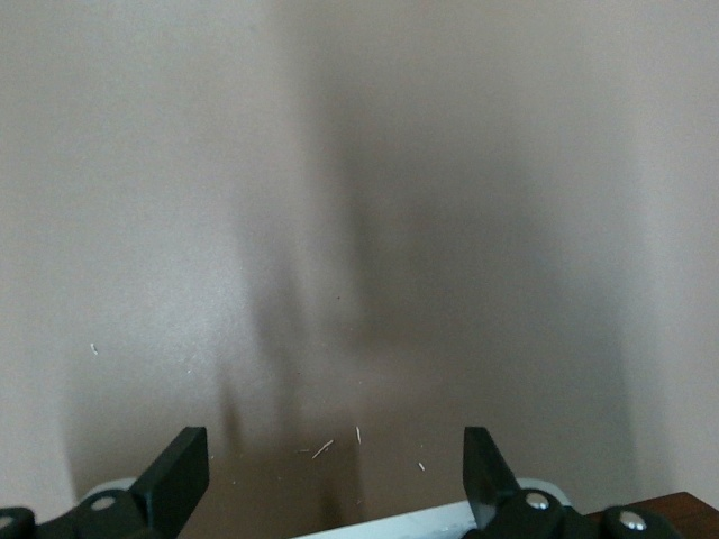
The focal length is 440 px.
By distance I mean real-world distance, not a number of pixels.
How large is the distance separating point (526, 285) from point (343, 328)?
0.404 feet

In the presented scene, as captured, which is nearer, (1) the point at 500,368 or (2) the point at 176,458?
(2) the point at 176,458

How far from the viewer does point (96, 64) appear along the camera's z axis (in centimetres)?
24.9

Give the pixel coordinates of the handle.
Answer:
(449, 521)

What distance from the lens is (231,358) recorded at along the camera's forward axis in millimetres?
264

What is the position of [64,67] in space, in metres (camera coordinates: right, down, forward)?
(-0.171, -0.118, 0.247)

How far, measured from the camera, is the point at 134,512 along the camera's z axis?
0.352 ft

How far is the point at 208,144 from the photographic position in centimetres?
25.8

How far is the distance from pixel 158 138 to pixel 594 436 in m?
0.340

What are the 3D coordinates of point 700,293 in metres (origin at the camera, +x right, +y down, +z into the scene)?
(0.235, 0.013, 0.301)

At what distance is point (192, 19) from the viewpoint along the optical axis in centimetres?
25.4

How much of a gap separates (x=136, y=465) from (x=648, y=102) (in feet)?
1.323

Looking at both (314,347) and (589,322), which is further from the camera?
(589,322)

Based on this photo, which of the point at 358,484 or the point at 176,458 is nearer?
the point at 176,458

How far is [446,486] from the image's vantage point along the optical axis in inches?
11.15

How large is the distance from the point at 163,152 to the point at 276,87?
7.8cm

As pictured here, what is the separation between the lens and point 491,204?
281 mm

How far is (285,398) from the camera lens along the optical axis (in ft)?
0.882
